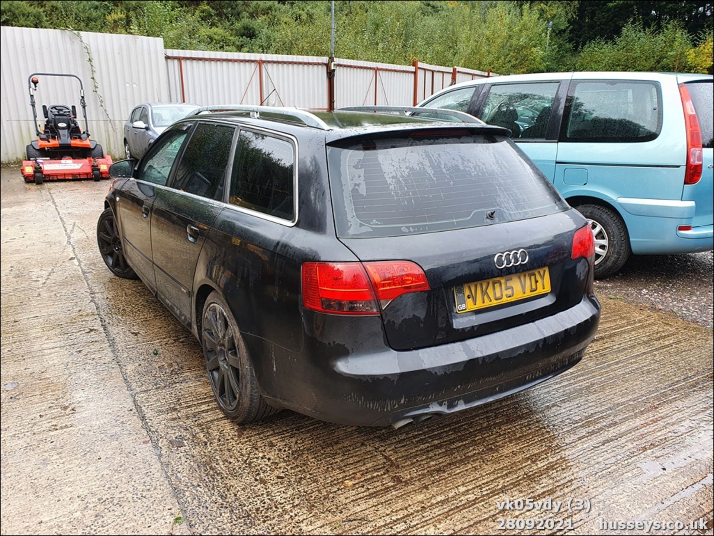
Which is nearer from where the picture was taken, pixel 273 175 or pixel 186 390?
pixel 273 175

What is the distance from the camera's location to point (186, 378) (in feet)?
10.9

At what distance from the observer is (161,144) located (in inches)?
159

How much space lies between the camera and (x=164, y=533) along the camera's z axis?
211 cm

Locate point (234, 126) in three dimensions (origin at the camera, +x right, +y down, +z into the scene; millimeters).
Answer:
(-715, -825, 3127)

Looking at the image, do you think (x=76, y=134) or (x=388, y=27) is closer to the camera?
(x=76, y=134)

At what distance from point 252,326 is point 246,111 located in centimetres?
158

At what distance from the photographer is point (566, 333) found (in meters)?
2.59

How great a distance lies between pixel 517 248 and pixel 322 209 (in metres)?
0.91

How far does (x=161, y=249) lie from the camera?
3.59 metres

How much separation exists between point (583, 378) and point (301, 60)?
1429 centimetres

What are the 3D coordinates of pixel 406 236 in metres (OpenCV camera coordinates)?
(0.21, -0.13, 2.27)

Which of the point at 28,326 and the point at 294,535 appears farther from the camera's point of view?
the point at 28,326

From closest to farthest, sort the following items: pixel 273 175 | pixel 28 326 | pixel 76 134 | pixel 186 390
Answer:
1. pixel 273 175
2. pixel 186 390
3. pixel 28 326
4. pixel 76 134

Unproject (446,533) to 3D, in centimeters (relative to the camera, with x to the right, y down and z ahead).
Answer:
(36, 108, 217)

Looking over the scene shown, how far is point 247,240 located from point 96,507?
4.23 ft

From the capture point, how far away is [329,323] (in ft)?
7.10

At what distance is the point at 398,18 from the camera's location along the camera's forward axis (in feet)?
88.3

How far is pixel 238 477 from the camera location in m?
2.46

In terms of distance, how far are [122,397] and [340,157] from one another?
1.85 meters

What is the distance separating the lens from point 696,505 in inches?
92.7

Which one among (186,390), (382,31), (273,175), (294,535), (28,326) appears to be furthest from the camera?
(382,31)

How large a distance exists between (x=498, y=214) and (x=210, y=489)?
1815 mm
